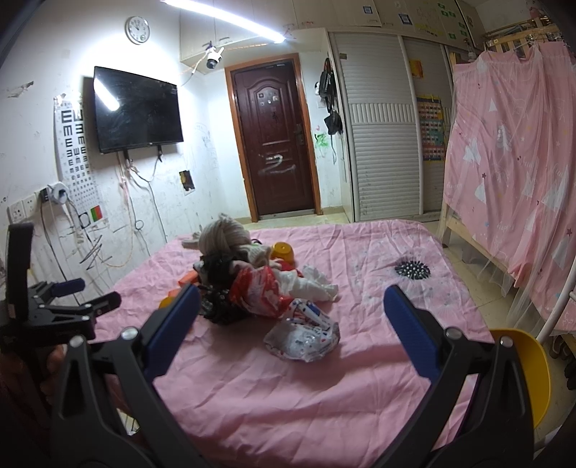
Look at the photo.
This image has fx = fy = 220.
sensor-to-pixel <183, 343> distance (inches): 7.8
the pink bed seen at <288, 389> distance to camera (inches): 5.7
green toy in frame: no
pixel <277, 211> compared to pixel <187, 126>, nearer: pixel <187, 126>
